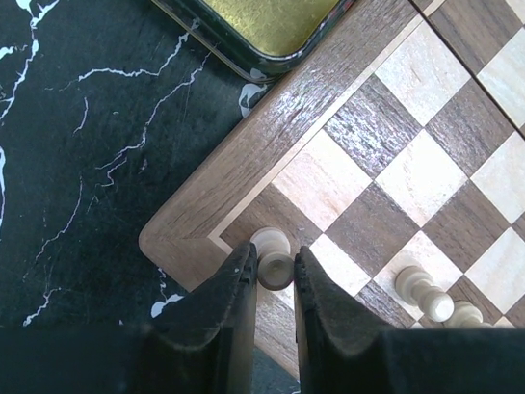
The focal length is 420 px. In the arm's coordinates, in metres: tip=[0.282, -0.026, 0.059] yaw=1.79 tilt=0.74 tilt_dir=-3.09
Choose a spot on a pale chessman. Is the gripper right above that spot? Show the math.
Pale chessman: at (270, 243)
Spot straight below the gripper: (274, 253)
Error right in the picture ~ -0.001 m
Error up in the picture ~ 0.001 m
Picture right, in the arm's axes = (cos(yaw), sin(yaw)) = (cos(1.79), sin(1.79)) = (-0.217, 0.976)
Picture up, in the arm's axes = (-sin(yaw), cos(yaw)) = (-0.976, -0.217)
Move = error right * picture right + error up * picture up = -0.001 * (-0.217, 0.976) + 0.001 * (-0.976, -0.217) = (-0.001, -0.001) m
New position = tip + move = (0.282, -0.026) + (-0.001, -0.001) = (0.281, -0.027) m
Length of the move = sqrt((-0.001)**2 + (-0.001)**2) = 0.001 m
Lined up (within 0.02 m)? 0.001 < 0.02, so yes
